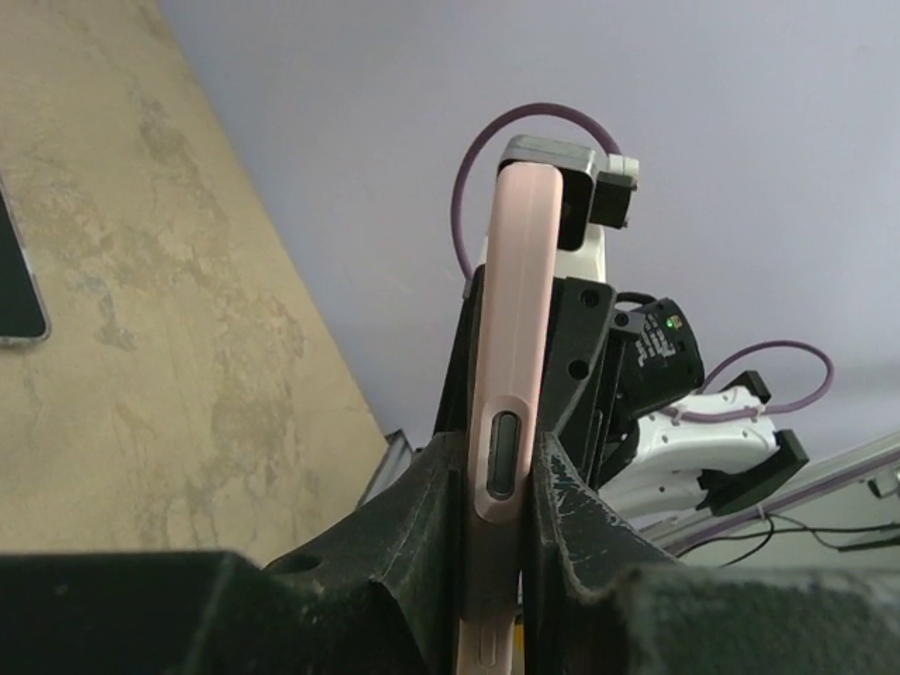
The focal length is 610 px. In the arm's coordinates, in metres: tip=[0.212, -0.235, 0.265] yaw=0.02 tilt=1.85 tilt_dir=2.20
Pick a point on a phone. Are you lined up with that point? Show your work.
Phone: at (528, 197)
Going straight down, the gripper lands: left of the picture
Error right in the picture ~ -0.049 m (as if seen from straight overhead; perspective puts the point's pixel right of the landing spot)
Error up in the picture ~ -0.035 m
Picture right, in the arm's axes = (cos(yaw), sin(yaw)) = (cos(0.02), sin(0.02)) = (1.000, 0.020)
Picture up, in the arm's axes = (-sin(yaw), cos(yaw)) = (-0.020, 1.000)
Move = error right * picture right + error up * picture up = -0.049 * (1.000, 0.020) + (-0.035) * (-0.020, 1.000) = (-0.048, -0.036) m
New position = tip + move = (0.212, -0.235) + (-0.048, -0.036) = (0.164, -0.271) m
Distance to move = sqrt((-0.048)**2 + (-0.036)**2) = 0.060 m
Lined up (within 0.02 m)? 0.060 >= 0.02, so no
